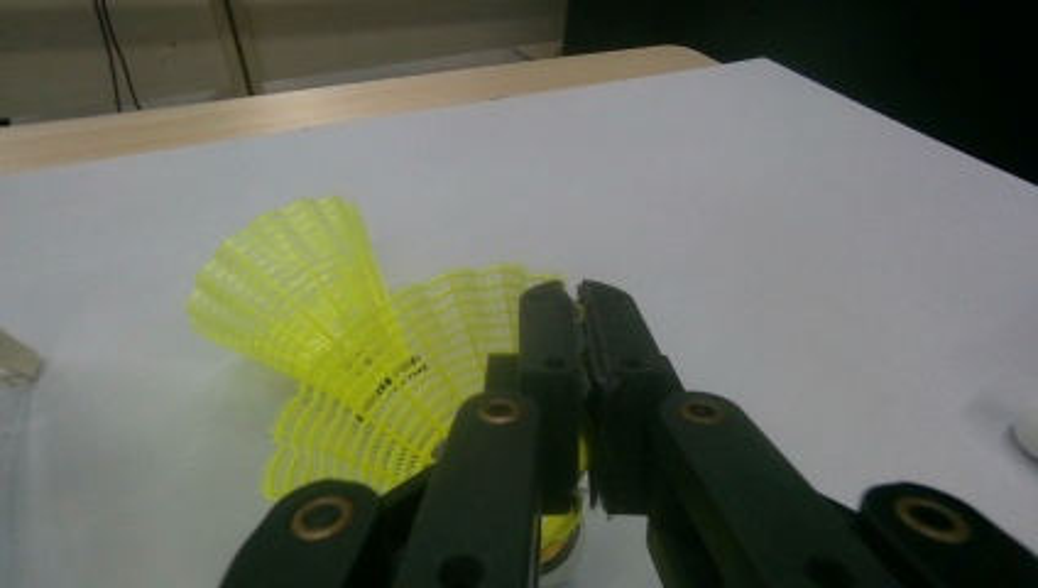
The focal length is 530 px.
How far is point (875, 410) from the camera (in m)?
0.200
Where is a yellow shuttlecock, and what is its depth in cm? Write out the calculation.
Location: (290, 280)
Endpoints: (224, 345), (361, 219)
Size in the image = √((361 - 224)² + (345 - 219)²) = 186 px
Real size ≈ 5.8 cm
Distance from the camera = focal length · real size / size in the image = 530 · 5.8 / 186 = 16.5 cm
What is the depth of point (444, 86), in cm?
42.7
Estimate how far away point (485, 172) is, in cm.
29.5
